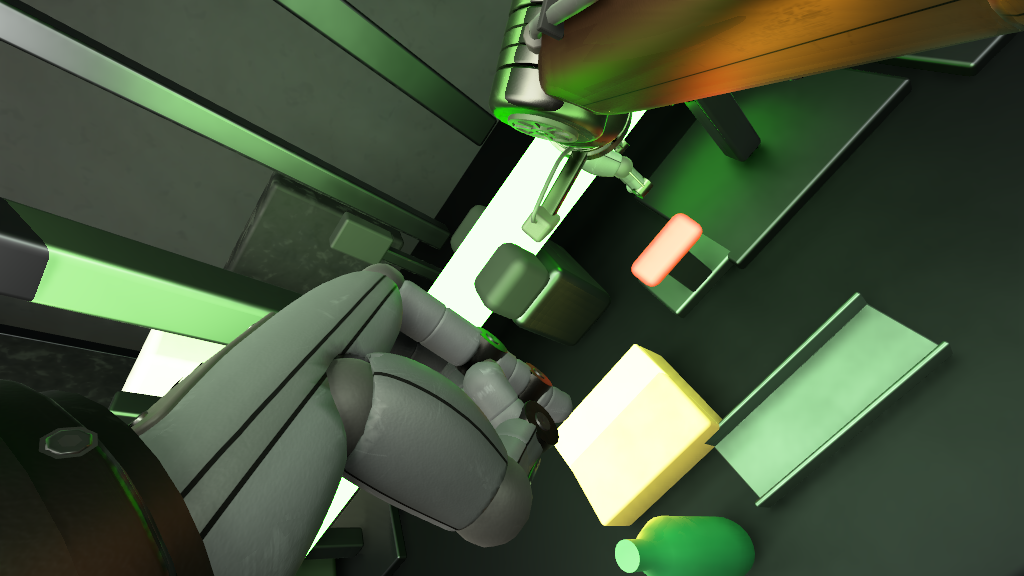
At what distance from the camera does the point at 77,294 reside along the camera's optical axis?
0.362 metres

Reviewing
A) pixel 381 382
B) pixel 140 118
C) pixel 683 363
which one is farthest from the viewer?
pixel 140 118

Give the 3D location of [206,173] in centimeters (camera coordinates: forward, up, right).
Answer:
(171.6, 46.7, -124.7)

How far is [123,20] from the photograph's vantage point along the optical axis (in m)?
1.391

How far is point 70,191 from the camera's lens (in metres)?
1.583

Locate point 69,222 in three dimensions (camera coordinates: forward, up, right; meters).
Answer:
(0.372, 0.058, -0.391)

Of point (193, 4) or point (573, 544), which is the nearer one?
point (573, 544)

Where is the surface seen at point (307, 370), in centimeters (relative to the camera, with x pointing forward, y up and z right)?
(7.1, -1.4, -3.5)

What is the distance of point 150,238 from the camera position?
1768mm

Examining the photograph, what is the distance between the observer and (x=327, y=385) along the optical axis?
0.238 feet

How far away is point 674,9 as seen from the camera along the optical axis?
0.116 meters

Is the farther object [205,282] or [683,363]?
[683,363]

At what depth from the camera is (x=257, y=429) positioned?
5.9cm

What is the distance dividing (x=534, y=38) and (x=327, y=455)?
0.591 ft

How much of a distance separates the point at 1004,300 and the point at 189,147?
2194mm

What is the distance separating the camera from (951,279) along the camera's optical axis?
0.392 metres

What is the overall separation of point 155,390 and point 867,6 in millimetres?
1083

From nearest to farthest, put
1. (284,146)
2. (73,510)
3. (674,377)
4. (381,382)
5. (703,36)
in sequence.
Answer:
(73,510), (381,382), (703,36), (674,377), (284,146)

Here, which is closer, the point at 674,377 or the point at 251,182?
the point at 674,377

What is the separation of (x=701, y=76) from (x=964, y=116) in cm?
49.8

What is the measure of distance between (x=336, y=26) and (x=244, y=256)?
0.658m

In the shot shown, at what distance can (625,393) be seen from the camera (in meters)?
0.526

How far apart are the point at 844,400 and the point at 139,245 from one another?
0.700 m
